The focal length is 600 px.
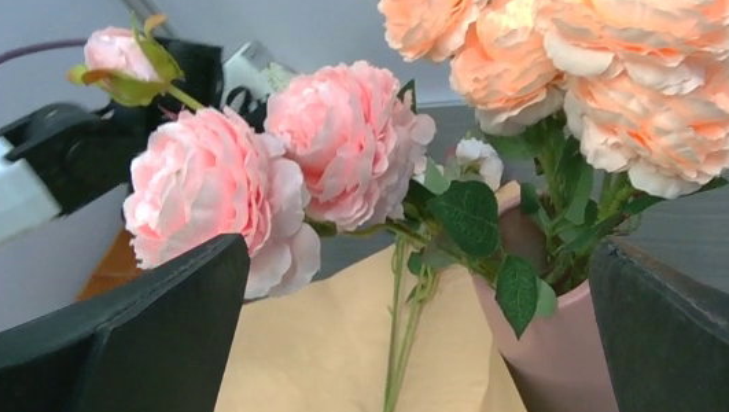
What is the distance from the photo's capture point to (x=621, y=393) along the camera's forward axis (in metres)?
0.124

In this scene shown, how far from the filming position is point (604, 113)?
0.742ft

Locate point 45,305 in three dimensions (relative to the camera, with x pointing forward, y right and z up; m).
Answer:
(0.893, -0.446, -0.139)

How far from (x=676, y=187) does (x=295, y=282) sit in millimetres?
157

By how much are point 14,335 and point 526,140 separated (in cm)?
26.0

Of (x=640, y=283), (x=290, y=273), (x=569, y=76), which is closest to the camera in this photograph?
(x=640, y=283)

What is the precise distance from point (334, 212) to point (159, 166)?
66mm

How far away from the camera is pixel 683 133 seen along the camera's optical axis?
0.216m

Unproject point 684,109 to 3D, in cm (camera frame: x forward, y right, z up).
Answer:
(21.5, 12.3, 3.7)

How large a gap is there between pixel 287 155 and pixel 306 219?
0.029 meters

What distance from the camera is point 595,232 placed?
0.995 feet

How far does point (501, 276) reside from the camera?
1.001ft

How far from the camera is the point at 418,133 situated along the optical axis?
0.257 meters

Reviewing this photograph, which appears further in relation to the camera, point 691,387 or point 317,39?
point 317,39

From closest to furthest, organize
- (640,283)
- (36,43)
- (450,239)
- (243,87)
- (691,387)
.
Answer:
(691,387), (640,283), (450,239), (243,87), (36,43)

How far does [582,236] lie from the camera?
0.314 meters

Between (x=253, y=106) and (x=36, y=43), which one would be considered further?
(x=36, y=43)

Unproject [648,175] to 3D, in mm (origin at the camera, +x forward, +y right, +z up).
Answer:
(234, 118, 13)

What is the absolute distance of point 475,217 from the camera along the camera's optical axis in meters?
0.284

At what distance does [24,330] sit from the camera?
9.1 centimetres

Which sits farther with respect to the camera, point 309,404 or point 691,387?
point 309,404

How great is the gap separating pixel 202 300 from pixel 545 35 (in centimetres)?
17.8

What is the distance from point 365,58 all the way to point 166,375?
0.846 meters
